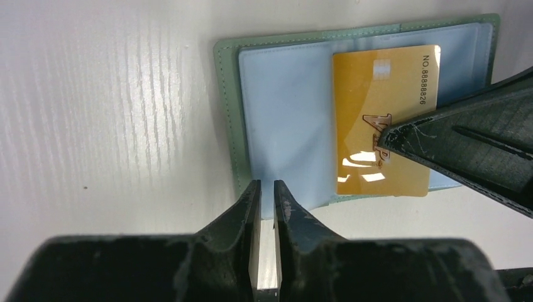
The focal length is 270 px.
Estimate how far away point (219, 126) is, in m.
0.147
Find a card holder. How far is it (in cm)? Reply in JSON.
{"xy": [226, 113], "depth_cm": 14.6}
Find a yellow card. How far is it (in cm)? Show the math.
Position in the image: (377, 107)
Edges: (385, 49), (385, 195)
Span in pixels = 195 − 49 = 146 px
True span ≈ 8.3 cm
Distance from the camera = focal length × true span / span in pixels = 270 × 8.3 / 146 = 15.3 cm
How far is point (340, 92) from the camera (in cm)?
14.7
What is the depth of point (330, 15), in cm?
14.3
